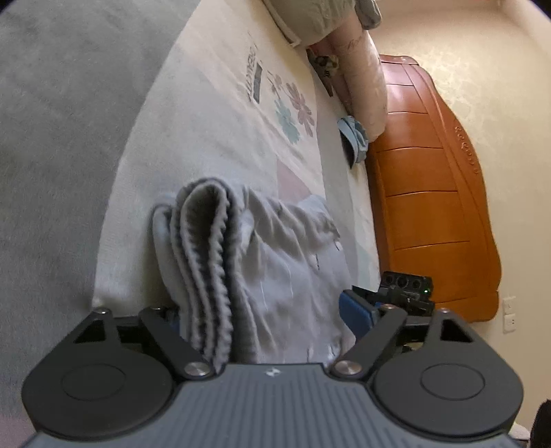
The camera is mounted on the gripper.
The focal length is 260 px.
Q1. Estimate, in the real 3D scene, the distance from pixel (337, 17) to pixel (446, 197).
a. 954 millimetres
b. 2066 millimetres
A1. a.

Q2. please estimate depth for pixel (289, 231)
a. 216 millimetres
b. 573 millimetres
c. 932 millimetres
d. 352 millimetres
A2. a.

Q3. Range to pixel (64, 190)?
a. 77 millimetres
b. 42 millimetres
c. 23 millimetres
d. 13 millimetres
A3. a.

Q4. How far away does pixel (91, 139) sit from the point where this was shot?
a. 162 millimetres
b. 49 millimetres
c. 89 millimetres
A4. c.

